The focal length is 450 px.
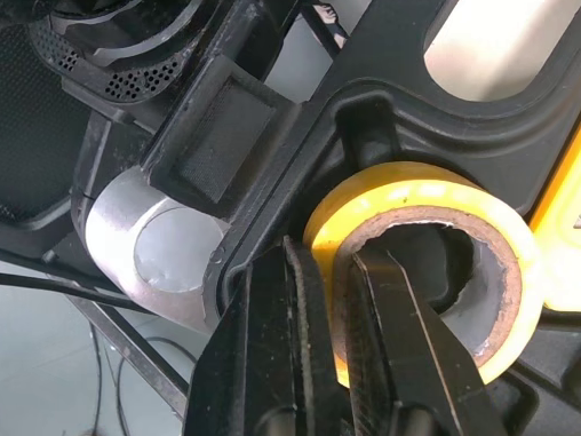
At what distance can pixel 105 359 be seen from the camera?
0.816 m

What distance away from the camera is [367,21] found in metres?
0.102

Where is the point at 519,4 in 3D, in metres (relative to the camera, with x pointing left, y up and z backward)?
(-0.059, 0.055, -0.114)

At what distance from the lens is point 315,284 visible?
76 mm

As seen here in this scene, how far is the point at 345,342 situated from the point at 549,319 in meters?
0.050

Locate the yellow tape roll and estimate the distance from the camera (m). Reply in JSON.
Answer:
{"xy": [471, 226], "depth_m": 0.085}

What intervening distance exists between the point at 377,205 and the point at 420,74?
3.6 cm

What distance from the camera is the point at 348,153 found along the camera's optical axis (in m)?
0.104

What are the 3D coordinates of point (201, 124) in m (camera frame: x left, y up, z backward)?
(0.020, 0.021, -0.101)

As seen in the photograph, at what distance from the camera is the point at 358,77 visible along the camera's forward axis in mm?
102

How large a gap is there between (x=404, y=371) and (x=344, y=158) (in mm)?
54

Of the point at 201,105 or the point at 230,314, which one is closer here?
the point at 230,314

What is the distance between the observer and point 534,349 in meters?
0.103

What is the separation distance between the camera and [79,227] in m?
0.274

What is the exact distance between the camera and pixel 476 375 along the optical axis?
6.4 centimetres

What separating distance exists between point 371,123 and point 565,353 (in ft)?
0.222

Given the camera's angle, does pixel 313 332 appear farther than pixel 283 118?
No
